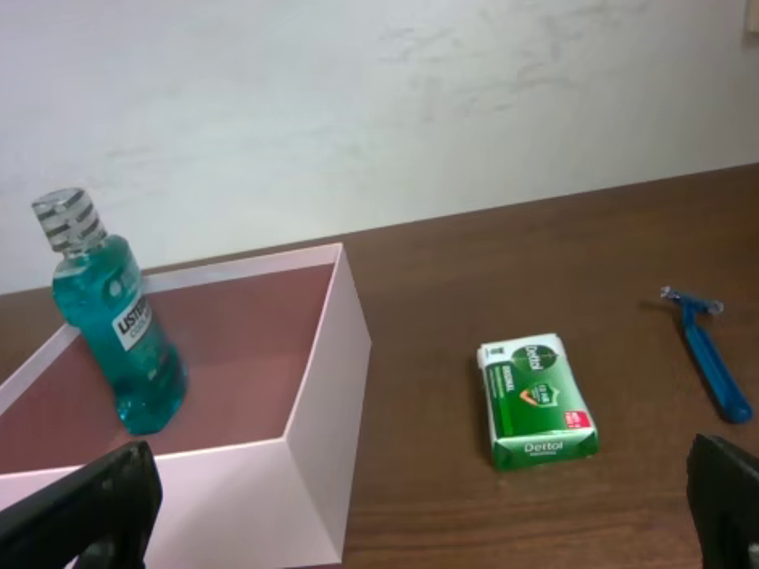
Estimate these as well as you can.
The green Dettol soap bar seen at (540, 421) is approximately five centimetres in width.
